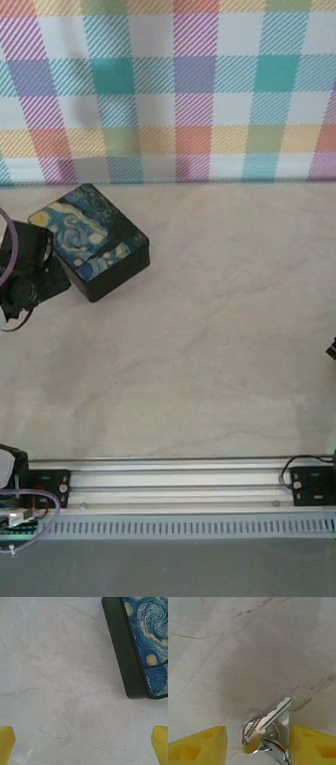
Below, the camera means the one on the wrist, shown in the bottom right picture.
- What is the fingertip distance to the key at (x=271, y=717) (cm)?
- 1.3 centimeters away.
